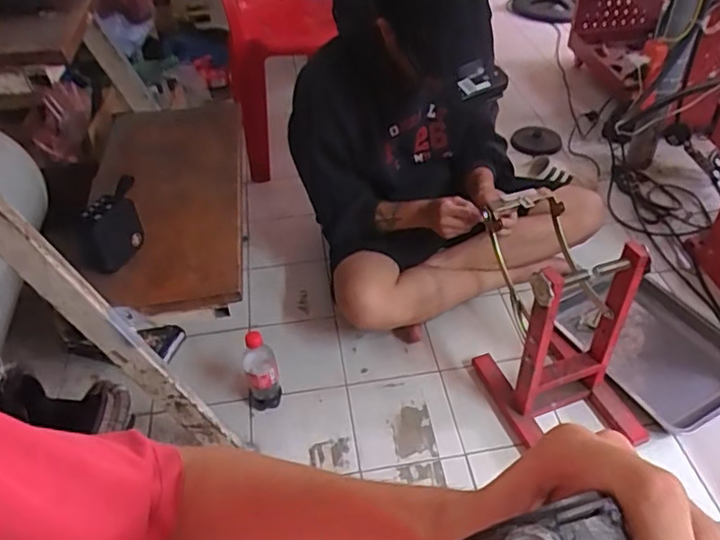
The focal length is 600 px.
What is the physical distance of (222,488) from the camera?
1.140ft

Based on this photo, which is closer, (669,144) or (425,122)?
(425,122)

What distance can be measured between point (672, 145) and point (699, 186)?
0.174 m

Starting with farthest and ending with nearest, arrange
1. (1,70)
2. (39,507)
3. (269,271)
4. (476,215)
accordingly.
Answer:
1. (269,271)
2. (476,215)
3. (1,70)
4. (39,507)

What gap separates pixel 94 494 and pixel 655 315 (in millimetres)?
1477

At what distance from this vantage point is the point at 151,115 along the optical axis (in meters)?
1.614

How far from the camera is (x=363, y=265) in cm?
126.4

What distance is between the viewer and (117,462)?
340 mm

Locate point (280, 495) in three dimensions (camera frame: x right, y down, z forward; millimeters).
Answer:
(-43, 120, 322)

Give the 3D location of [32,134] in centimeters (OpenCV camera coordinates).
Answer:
(-106.1, -43.8, 196.1)

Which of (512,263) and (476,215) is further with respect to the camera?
(512,263)

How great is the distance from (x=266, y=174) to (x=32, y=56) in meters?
1.658

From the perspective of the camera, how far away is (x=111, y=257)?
106.4cm

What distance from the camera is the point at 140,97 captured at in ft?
4.885

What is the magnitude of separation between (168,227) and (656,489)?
0.943m

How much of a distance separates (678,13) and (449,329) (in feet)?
4.356

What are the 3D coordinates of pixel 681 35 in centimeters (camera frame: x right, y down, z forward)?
(100.1, -73.2, 184.8)

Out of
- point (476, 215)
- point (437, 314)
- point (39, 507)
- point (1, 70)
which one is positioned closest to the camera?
point (39, 507)

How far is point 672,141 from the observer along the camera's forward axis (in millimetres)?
2094

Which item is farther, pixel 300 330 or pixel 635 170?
pixel 635 170

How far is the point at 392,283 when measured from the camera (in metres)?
1.264

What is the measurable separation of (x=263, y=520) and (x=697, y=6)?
80.28 inches

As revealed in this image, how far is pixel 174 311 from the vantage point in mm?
951
